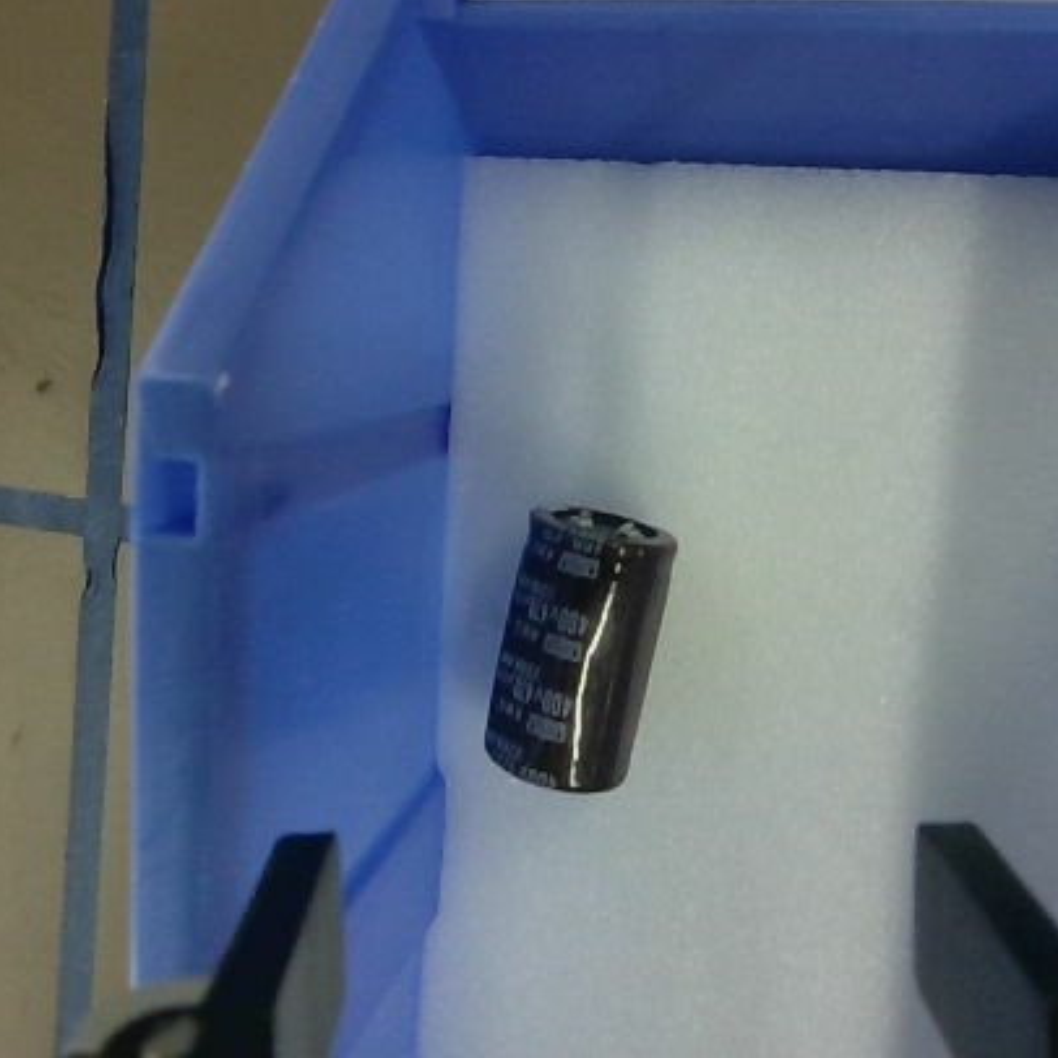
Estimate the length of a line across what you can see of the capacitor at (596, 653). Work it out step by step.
Real size ≈ 2.9 cm
Opposite edges: (505, 633), (650, 666)
Apparent size = √((650 - 505)² + (666 - 633)²) = 149 px
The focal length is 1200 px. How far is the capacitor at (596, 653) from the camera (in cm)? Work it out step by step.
Depth = focal length · real size / apparent size = 1200 · 2.9 / 149 = 23.4 cm
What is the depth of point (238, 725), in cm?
17.0
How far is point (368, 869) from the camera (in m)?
0.23
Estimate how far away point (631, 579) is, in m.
0.23
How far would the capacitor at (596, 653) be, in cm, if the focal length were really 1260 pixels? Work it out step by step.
Depth = focal length · real size / apparent size = 1260 · 2.9 / 149 = 24.5 cm
